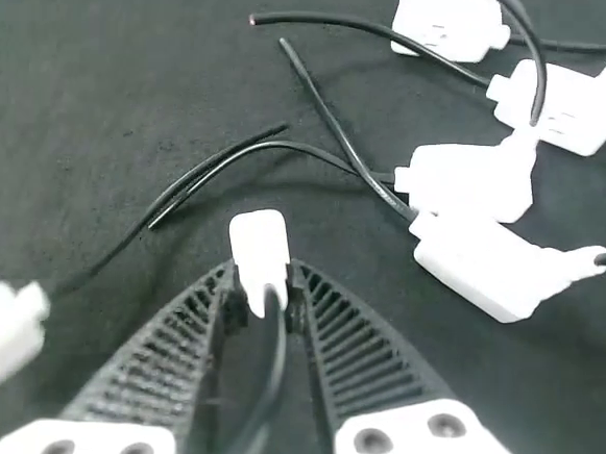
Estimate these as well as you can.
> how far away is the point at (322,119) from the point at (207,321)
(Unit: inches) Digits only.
6.3
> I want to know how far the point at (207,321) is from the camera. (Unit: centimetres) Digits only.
10.7
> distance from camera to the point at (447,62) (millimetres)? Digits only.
242
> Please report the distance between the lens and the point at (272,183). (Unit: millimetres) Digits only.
231
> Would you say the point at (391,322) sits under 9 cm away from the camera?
Nope
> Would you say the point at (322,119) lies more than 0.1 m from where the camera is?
Yep
